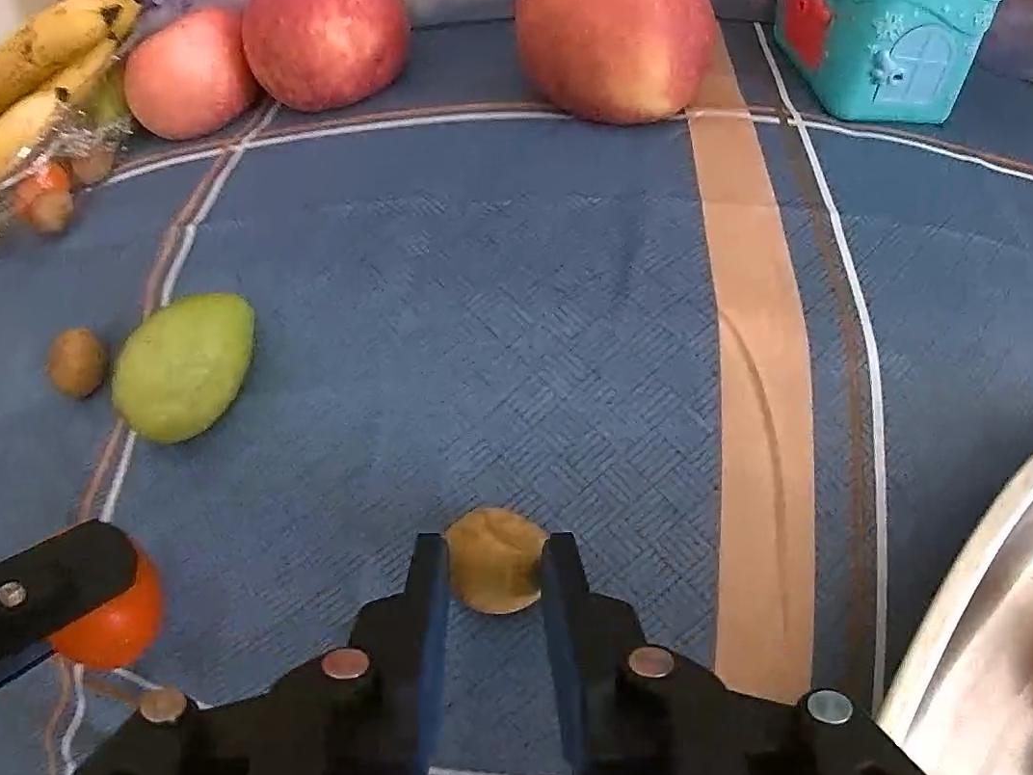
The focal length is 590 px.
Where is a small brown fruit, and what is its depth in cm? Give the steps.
Pixel: (492, 557)
Endpoints: (494, 507), (494, 615)
Size in the image = 615 - 507 = 108 px
Real size: about 2.6 cm
Distance = focal length * real size / size in the image = 590 * 2.6 / 108 = 14.2 cm
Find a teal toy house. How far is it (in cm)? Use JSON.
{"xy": [882, 12], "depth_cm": 14.0}
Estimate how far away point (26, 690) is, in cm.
14.7
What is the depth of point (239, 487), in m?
0.167
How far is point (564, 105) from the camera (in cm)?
20.0
